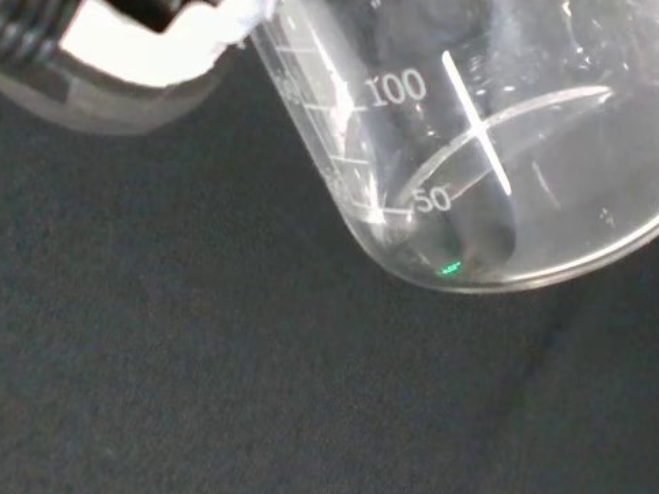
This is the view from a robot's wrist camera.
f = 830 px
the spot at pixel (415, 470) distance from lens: 0.298 metres
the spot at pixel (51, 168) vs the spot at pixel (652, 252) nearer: The spot at pixel (51, 168)
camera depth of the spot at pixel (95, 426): 0.268 metres
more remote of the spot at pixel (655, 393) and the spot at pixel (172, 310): The spot at pixel (655, 393)
